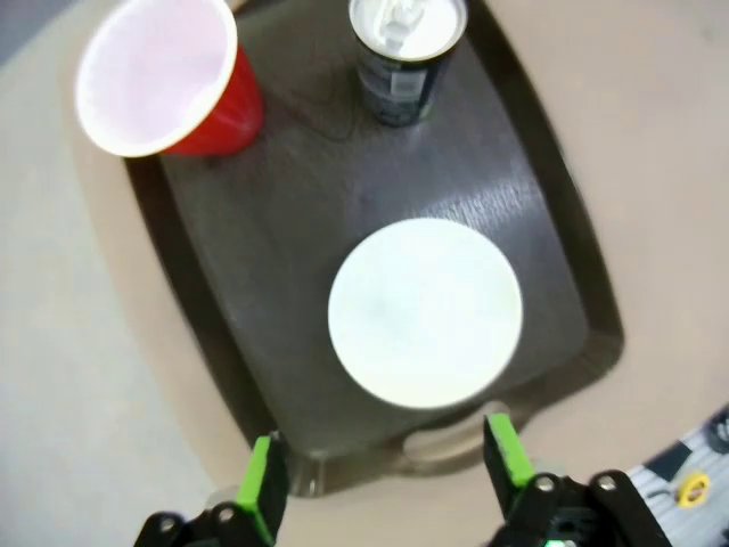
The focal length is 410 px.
- For a 260 mm opening, is the white bowl narrow enough? Answer yes or no.
- Yes.
- What's the distance to the red cup from the camera position? Give it in millimetres. Reply in plain English.
- About 210 mm.
